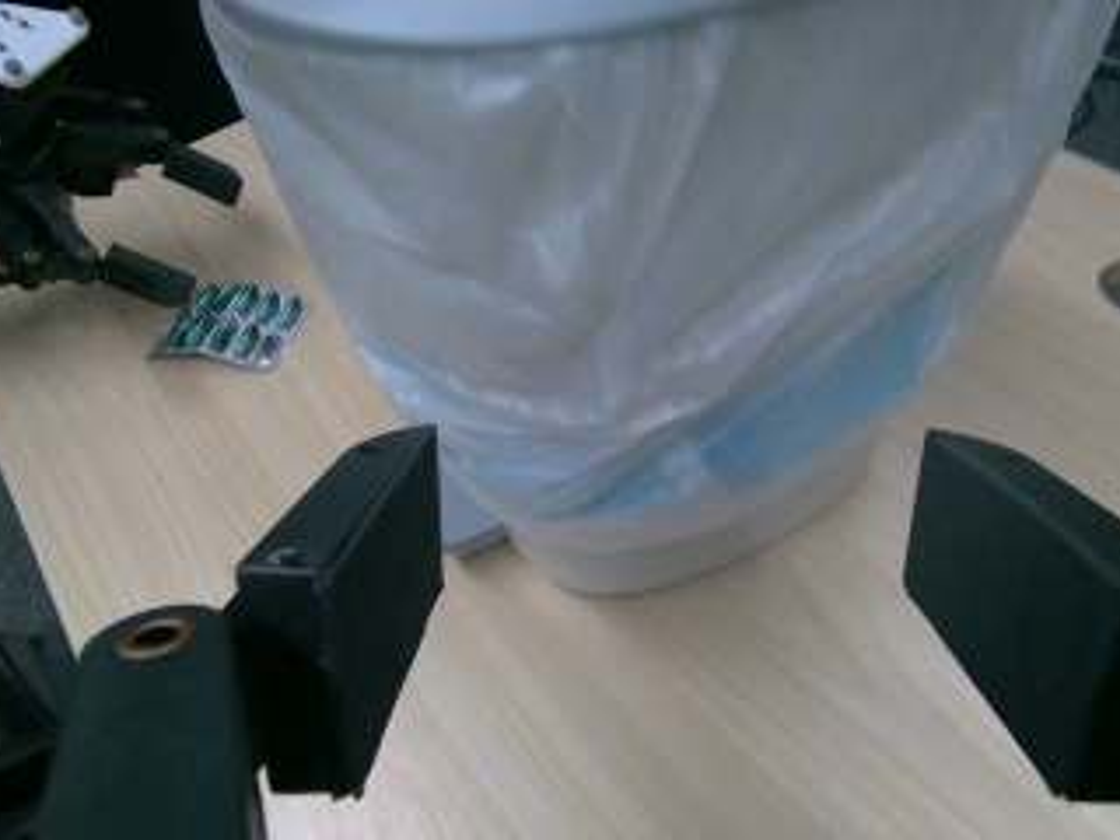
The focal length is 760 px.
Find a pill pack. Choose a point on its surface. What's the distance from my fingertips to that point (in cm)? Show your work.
Where the fingertips would meet: pixel (660, 464), depth ≈ 11.2 cm
Pill pack: pixel (239, 323), depth ≈ 43.9 cm
Ahead = object depth - fingertip depth = 43.9 - 11.2 = 32.7 cm
Right of the fingertips ≈ -21.8 cm
Down from the fingertips ≈ -6.2 cm
Distance = sqrt(ahead^2 + right^2 + down^2) = sqrt(32.7^2 + (-21.8)^2 + (-6.2)^2) = 39.8 cm
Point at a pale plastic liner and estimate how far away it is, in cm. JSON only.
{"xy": [656, 232], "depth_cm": 15.6}
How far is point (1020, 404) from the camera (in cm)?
36.8
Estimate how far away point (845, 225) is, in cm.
18.0
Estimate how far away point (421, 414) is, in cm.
23.0
